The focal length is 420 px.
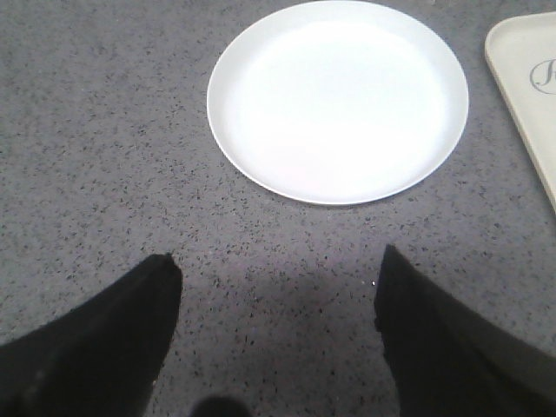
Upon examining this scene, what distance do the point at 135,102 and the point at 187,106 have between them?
0.043m

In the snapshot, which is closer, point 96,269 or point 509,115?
point 96,269

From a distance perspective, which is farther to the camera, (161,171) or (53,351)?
(161,171)

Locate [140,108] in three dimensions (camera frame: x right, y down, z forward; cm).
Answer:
(-11.0, -6.5, 34.1)

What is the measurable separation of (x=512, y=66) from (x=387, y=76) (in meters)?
0.092

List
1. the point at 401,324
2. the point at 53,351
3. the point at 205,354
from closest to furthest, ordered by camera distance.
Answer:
the point at 53,351 → the point at 401,324 → the point at 205,354

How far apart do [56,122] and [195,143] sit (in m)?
0.117

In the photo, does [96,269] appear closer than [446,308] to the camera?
No

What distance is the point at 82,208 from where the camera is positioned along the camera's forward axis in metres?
0.301

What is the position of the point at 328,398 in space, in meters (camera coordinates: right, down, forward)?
(0.027, 0.113, 0.232)

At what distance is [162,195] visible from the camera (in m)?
0.301

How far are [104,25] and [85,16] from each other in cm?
2.6

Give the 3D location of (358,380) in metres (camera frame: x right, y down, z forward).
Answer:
(0.043, 0.105, 0.234)

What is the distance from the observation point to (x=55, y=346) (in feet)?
0.239

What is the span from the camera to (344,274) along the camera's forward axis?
0.263 meters

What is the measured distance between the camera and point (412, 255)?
0.265m

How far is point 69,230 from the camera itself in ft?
0.962

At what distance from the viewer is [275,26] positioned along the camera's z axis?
0.355 metres

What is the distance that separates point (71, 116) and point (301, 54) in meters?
0.192

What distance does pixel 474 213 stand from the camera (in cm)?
27.4

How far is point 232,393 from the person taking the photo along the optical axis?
23.6 centimetres

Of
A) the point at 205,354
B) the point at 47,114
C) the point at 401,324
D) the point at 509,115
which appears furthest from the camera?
the point at 47,114

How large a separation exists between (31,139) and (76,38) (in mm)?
110
